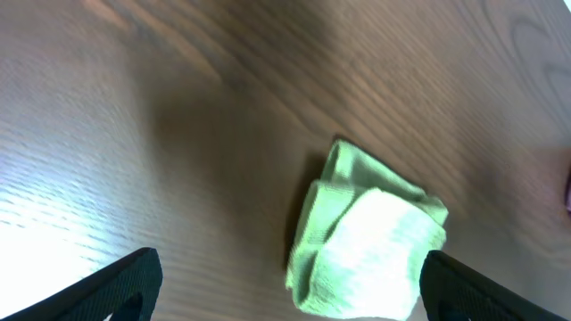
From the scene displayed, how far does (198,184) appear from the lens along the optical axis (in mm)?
203

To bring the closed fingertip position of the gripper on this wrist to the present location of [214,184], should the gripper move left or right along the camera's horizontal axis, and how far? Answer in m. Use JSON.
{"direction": "left", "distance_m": 0.052}

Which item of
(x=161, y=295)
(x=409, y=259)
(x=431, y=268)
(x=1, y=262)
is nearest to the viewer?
(x=431, y=268)

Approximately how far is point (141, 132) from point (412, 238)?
0.224 metres

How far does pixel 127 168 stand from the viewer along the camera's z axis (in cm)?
18.1

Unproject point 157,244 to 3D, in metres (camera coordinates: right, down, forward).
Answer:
(-0.088, 0.056, 0.194)

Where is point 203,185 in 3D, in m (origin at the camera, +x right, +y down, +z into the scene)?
(-0.059, 0.018, 0.204)

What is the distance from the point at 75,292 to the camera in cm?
6.3

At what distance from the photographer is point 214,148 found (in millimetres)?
205

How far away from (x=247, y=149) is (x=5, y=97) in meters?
0.138

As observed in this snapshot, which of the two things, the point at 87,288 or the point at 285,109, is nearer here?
the point at 87,288

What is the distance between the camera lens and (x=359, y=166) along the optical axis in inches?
9.97

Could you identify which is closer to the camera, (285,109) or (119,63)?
(119,63)

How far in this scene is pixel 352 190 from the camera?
0.704ft

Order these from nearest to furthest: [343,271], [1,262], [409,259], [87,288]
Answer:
[87,288] → [1,262] → [343,271] → [409,259]

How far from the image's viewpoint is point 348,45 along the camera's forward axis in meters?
0.249

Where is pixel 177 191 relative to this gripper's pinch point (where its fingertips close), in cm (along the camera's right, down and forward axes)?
(-7.4, -1.3, 10.1)

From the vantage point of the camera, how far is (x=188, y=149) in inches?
7.78

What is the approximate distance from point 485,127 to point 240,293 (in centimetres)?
34.1

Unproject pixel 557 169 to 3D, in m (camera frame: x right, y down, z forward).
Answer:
(0.425, 0.014, 0.452)

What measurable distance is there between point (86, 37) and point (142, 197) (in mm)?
100

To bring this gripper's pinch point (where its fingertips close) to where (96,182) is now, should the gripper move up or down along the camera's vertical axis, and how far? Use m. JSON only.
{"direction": "up", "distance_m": 0.021}

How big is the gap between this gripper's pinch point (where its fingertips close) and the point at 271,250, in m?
0.144

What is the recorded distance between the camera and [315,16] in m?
0.232

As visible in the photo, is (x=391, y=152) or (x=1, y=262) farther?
(x=391, y=152)

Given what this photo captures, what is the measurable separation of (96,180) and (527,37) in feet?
1.675

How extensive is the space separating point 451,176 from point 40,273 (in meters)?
0.374
